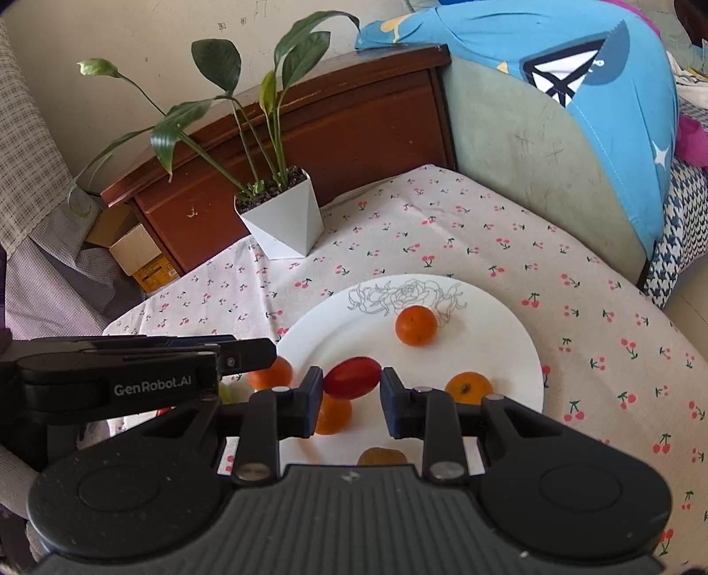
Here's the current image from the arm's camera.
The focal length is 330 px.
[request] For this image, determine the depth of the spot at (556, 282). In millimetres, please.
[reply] The camera is 234 mm from the spot at (556, 282).
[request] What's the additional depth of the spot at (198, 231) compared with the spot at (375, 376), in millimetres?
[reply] That's about 274 mm.
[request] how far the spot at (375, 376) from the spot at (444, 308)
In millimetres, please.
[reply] About 130 mm apart.
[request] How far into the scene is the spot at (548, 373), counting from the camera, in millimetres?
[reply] The camera is 190 mm from the spot at (548, 373).
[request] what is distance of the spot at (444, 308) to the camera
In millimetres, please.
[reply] Close to 248 mm.
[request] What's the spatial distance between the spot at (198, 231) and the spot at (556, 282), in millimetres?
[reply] Estimated: 423 mm.
